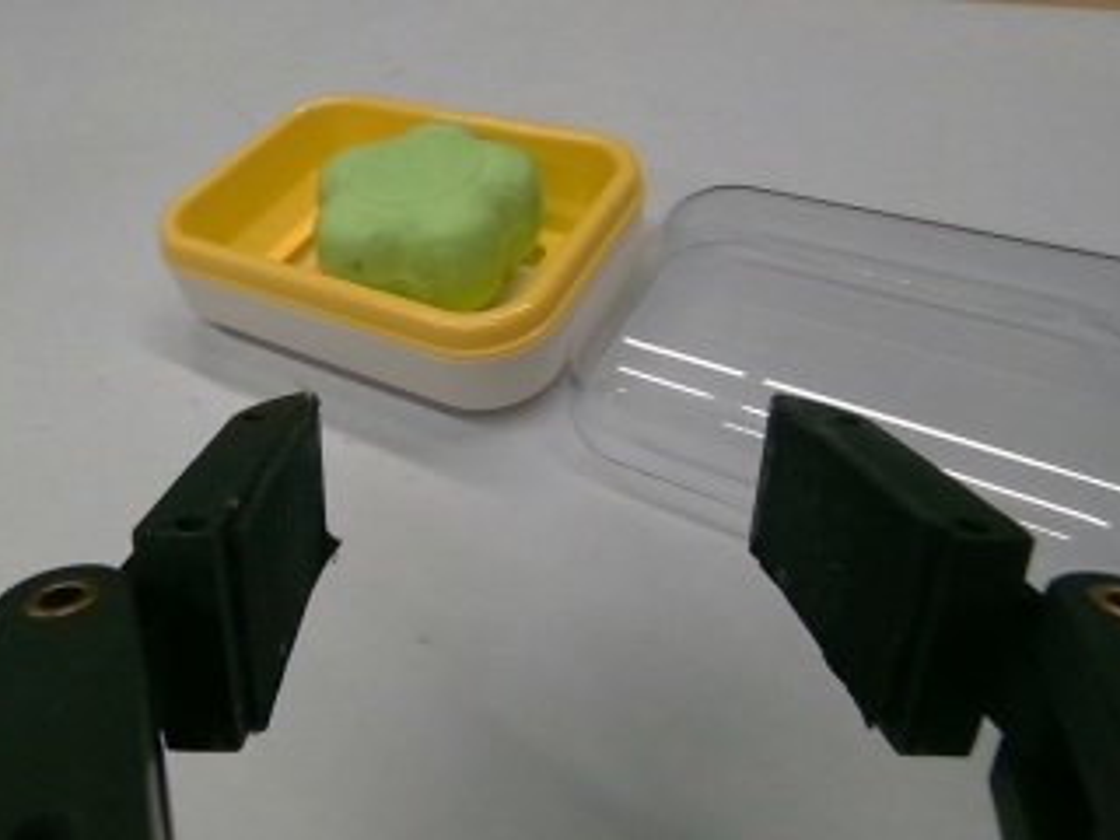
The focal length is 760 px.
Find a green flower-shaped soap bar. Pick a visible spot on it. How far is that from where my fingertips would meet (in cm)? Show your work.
Where the fingertips would meet: pixel (535, 463), depth ~ 11.2 cm
Green flower-shaped soap bar: pixel (428, 211), depth ~ 19.3 cm
Ahead = object depth - fingertip depth = 19.3 - 11.2 = 8.1 cm
Right of the fingertips ~ -2.1 cm
Down from the fingertips ~ -5.9 cm
Distance = sqrt(ahead**2 + right**2 + down**2) = sqrt(8.1**2 + (-2.1)**2 + (-5.9)**2) = 10.2 cm
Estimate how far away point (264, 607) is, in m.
0.076
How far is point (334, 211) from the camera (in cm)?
20.1
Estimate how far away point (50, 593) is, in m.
0.067
